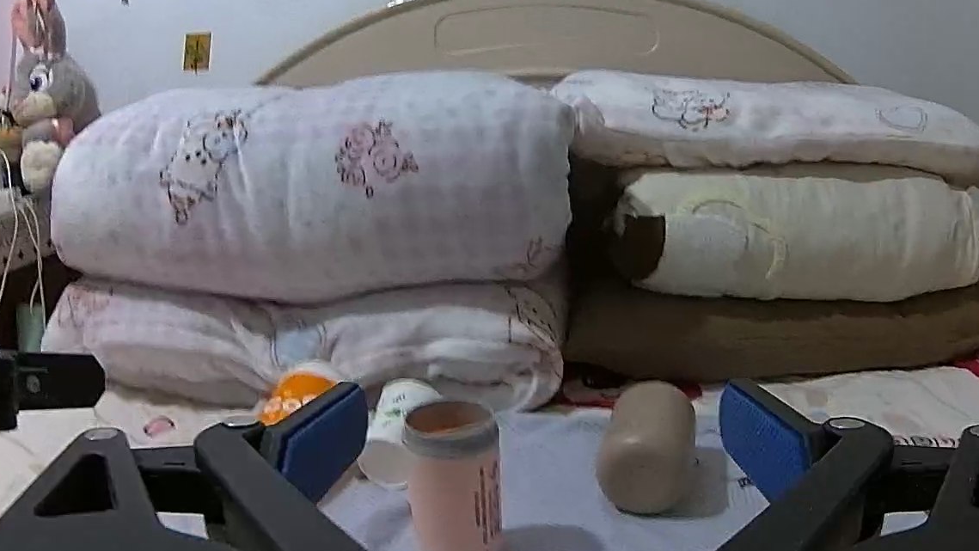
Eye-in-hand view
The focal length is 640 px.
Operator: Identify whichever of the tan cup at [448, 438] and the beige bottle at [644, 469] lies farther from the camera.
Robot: The beige bottle sits farther back.
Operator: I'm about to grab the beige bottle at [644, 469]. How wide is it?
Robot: My estimate is 0.070 metres.
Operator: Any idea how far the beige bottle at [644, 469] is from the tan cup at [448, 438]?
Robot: roughly 0.161 metres
